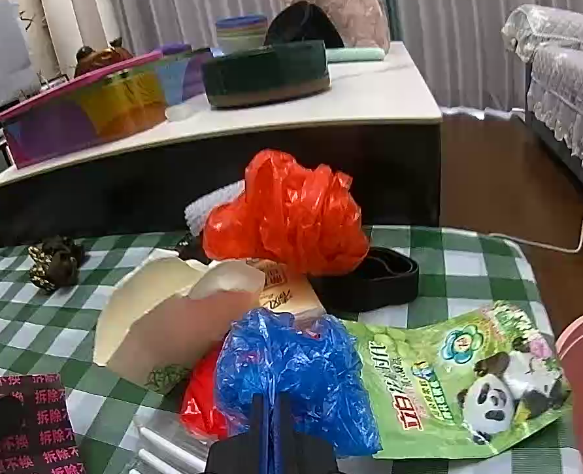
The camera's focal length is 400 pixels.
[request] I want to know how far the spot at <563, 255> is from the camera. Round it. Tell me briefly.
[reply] About 30 in from the camera.
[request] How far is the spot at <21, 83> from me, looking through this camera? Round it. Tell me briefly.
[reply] The spot at <21, 83> sits about 56 in away.
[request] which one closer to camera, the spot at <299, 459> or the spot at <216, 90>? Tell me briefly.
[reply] It looks like the spot at <299, 459> is nearer.
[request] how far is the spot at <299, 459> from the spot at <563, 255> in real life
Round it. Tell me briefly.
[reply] I get 36 in.
